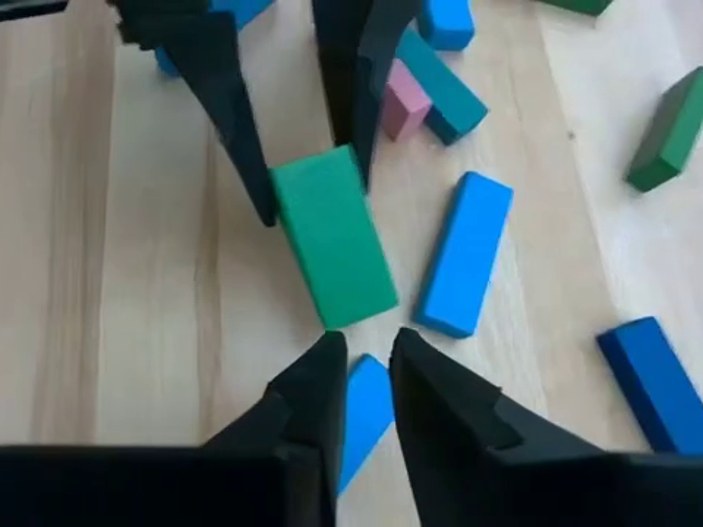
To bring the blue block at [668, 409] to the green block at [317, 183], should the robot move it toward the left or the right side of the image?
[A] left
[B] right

A

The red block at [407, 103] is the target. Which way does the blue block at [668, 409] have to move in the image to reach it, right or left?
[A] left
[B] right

A

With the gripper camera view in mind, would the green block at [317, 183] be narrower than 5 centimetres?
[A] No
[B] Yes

B

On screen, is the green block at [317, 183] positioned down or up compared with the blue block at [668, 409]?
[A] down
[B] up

B

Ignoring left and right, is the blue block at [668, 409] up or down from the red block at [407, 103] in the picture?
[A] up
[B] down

B

